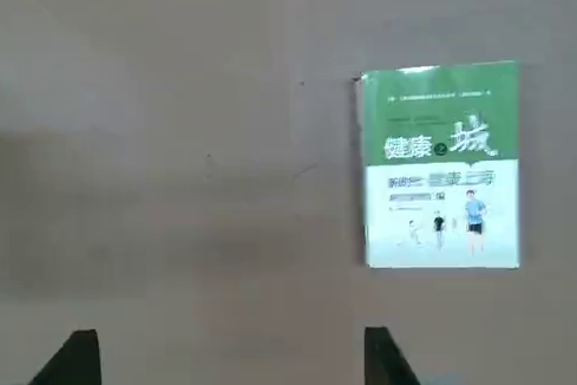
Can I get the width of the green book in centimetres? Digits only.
17.8
